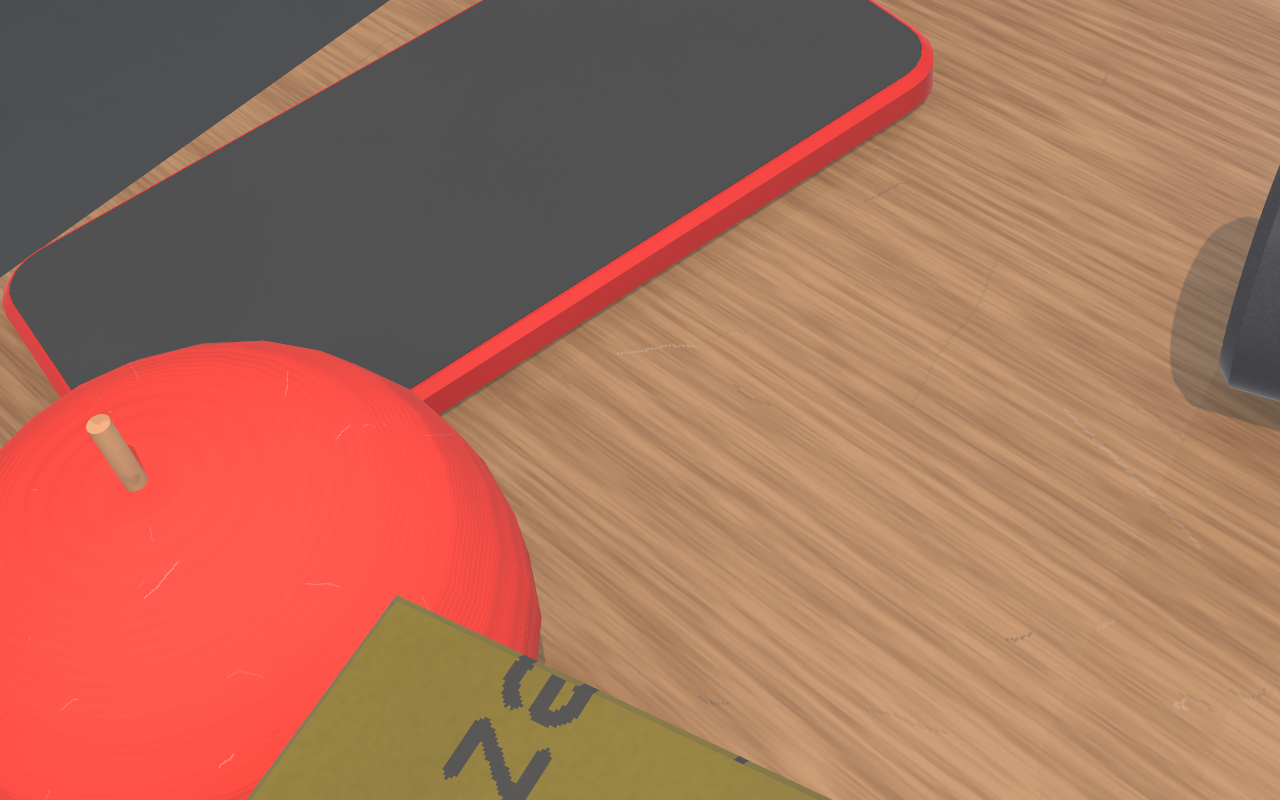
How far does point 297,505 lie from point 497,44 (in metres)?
0.150

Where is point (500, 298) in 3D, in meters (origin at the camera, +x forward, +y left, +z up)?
(0.261, 0.022, 0.016)

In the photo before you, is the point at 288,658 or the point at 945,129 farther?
the point at 945,129

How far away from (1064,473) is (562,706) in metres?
0.124

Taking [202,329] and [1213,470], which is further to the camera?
[202,329]

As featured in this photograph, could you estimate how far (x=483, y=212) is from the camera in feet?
0.899

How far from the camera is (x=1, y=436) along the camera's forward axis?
0.269 meters

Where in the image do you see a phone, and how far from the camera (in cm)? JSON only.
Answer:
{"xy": [475, 187], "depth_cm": 27.8}

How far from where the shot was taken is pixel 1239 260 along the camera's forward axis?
10.09 inches

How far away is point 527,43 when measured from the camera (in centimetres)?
29.9

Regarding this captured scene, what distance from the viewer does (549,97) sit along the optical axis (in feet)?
0.949

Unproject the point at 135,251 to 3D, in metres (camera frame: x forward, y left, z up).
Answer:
(0.279, 0.086, 0.025)

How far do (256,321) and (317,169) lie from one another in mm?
35

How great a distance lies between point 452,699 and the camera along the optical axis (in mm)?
136

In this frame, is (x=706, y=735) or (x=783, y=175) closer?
(x=706, y=735)

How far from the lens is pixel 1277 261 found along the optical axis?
0.213 meters

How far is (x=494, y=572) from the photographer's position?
0.185 m

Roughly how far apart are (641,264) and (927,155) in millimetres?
55
